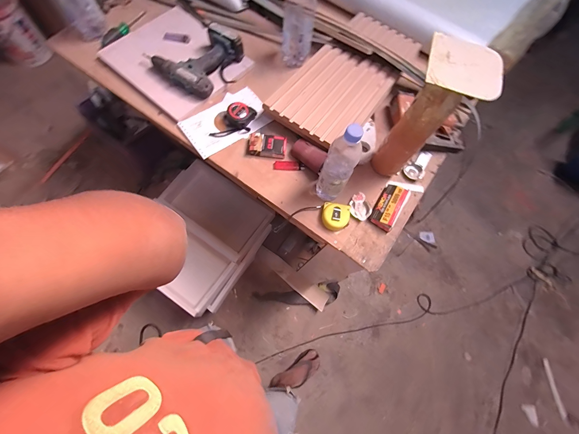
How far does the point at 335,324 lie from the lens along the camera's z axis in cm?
131.0

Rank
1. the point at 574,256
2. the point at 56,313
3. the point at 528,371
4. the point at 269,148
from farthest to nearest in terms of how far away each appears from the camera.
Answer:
the point at 574,256 > the point at 528,371 > the point at 269,148 > the point at 56,313

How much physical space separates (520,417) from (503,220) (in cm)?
98.5

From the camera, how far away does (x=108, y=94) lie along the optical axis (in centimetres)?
132.5

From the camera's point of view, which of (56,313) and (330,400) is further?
(330,400)

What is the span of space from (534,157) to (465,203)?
630 mm

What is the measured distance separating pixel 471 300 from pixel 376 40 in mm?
1346

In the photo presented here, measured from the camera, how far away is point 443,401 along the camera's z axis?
1204 millimetres

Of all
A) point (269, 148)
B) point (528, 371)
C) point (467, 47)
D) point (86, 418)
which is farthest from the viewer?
point (528, 371)

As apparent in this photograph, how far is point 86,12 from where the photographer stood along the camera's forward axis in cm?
74.6

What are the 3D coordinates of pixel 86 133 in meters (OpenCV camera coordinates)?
(-1.191, -0.489, 1.558)

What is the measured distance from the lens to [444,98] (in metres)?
0.478

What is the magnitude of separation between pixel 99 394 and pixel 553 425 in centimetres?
187.4

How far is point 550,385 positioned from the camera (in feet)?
4.179

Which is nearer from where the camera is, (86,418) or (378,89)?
(86,418)

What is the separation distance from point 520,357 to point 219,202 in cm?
165.1

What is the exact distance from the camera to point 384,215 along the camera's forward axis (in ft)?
2.179

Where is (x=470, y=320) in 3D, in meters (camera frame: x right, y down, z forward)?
(0.942, 0.541, 1.385)

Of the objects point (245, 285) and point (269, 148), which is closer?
point (269, 148)

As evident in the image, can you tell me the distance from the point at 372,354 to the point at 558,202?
1.490 metres

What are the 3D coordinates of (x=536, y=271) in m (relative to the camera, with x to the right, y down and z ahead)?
(1.322, 0.292, 1.423)

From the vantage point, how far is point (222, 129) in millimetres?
738

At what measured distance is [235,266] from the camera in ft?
3.793
